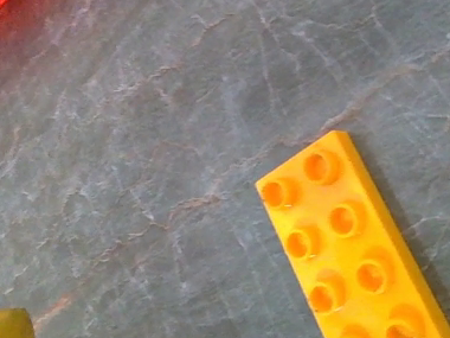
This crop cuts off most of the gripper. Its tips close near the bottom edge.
How far must the arm move sideways so the gripper is aligned with the yellow studded lego at <383, 324> (m)?
0.030m right
How far ahead, along the approach direction, is the yellow studded lego at <383, 324> from the gripper fingers (m)?
0.020m
